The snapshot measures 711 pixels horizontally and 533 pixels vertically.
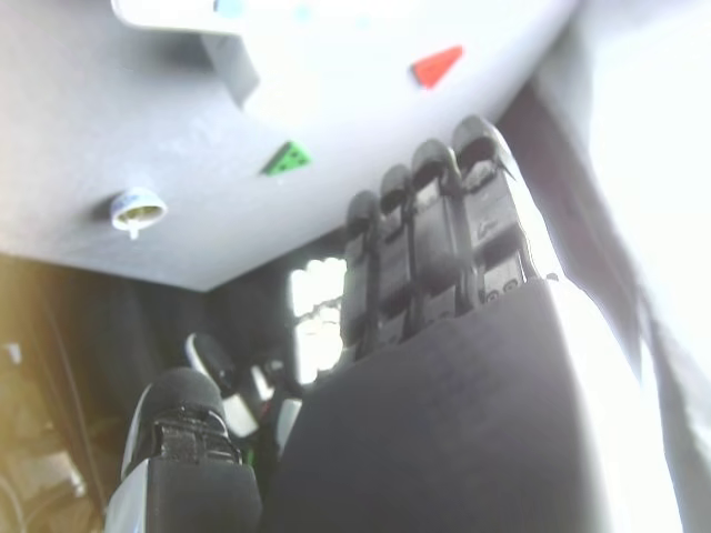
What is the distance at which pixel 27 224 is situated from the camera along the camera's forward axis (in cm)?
27.9

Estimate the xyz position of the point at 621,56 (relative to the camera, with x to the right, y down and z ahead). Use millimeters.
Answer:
(302, -285, 450)

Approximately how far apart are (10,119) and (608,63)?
1.967 ft

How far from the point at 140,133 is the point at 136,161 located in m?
0.03

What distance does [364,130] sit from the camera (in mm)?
435

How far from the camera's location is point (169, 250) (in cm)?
46.2

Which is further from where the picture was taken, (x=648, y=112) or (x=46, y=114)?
(x=648, y=112)

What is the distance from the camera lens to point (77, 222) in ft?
1.02

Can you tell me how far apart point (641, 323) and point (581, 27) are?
1.382ft

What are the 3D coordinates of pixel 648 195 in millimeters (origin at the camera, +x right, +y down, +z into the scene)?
(371, -122, 504)

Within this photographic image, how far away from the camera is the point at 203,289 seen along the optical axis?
0.70 meters

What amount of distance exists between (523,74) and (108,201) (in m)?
0.55

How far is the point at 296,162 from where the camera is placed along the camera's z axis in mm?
412

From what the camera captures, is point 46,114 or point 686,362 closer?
point 46,114

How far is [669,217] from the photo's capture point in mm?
490

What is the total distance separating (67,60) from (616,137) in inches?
23.49

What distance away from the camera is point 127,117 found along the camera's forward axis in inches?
9.37

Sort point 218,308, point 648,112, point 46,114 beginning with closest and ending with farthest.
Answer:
1. point 46,114
2. point 648,112
3. point 218,308

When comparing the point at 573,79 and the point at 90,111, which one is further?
the point at 573,79

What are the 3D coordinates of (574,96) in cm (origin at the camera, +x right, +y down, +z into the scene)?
(28.1, -27.2, 52.7)

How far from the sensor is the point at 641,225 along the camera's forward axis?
530 mm

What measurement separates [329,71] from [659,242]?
0.50 metres

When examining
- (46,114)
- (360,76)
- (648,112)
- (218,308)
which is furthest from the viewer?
(218,308)
